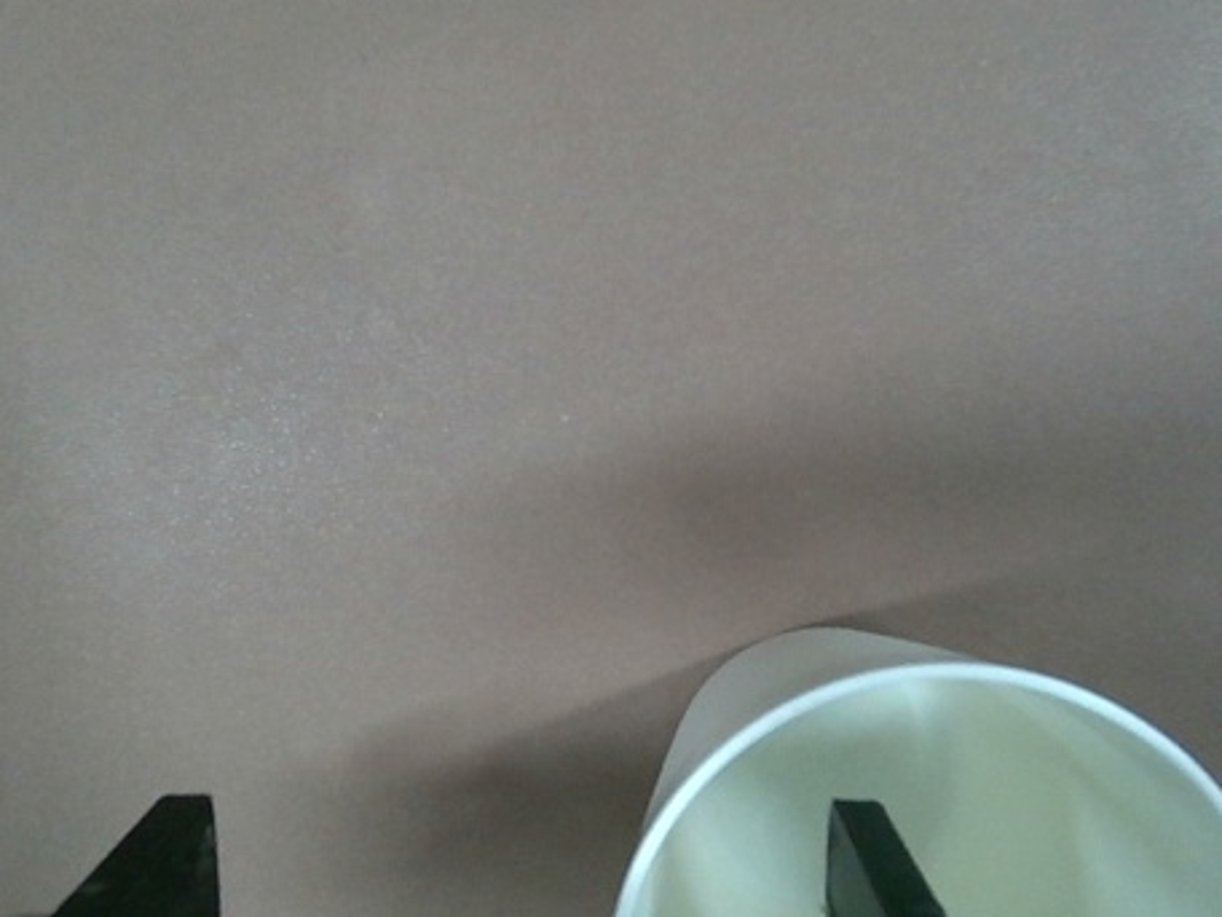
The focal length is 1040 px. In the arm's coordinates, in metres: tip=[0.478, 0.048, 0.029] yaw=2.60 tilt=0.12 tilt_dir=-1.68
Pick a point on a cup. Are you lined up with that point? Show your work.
Cup: pixel (1057, 821)
Where the gripper would land: (544, 791)
Offset right in the picture ≈ 0.092 m
Offset up in the picture ≈ -0.001 m
Picture right, in the arm's axes = (cos(yaw), sin(yaw)) = (cos(2.60), sin(2.60)) = (-0.857, 0.516)
Picture up, in the arm's axes = (-sin(yaw), cos(yaw)) = (-0.516, -0.857)
Move = offset right × picture right + offset up × picture up = 0.092 × (-0.857, 0.516) + (-0.001) × (-0.516, -0.857) = (-0.078, 0.048) m
Goal = tip + move = (0.478, 0.048) + (-0.078, 0.048) = (0.400, 0.096) m
Distance to move = √((-0.078)² + 0.048²) = 0.092 m
Lined up (within 0.02 m)? 0.092 ≥ 0.02, so no
